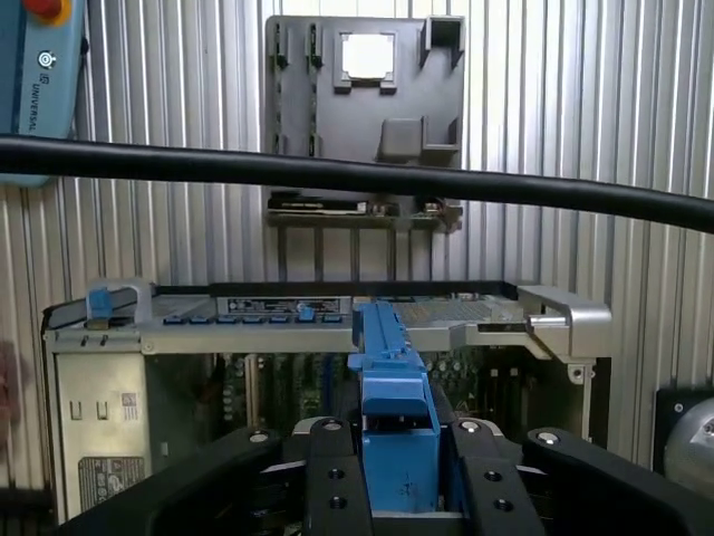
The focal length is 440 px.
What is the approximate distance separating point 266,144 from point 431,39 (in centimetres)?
20.0

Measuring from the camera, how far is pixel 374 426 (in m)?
0.116

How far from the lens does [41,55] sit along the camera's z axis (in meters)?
0.421

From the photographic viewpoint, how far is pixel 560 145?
469 mm

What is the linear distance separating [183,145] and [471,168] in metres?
0.310

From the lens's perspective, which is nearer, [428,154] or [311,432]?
[311,432]

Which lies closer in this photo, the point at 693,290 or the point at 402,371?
the point at 402,371

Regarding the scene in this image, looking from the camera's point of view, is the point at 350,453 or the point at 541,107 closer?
the point at 350,453

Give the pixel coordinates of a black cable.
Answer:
(358, 178)

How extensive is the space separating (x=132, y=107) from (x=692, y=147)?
604mm

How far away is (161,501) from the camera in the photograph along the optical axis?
0.078 metres

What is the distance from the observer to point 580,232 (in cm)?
47.8

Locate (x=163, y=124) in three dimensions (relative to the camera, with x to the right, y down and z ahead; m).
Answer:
(-0.206, -0.158, 0.465)

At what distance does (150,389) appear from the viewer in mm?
329

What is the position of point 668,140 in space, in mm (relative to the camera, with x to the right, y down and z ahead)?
(338, -144, 470)

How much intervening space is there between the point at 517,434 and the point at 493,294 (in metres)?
0.157

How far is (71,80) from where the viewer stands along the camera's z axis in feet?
1.410

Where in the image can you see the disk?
(385, 357)

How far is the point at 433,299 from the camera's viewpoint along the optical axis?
445mm
